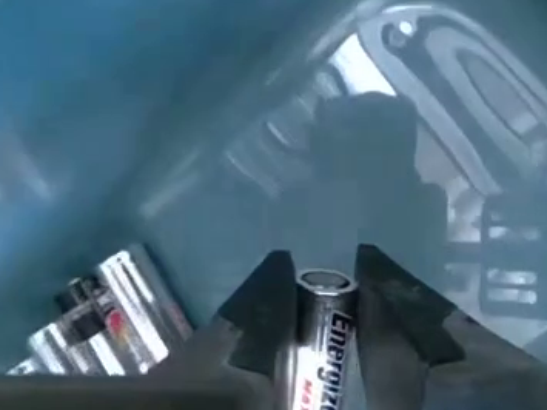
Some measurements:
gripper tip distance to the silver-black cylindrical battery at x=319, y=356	2.4 centimetres.
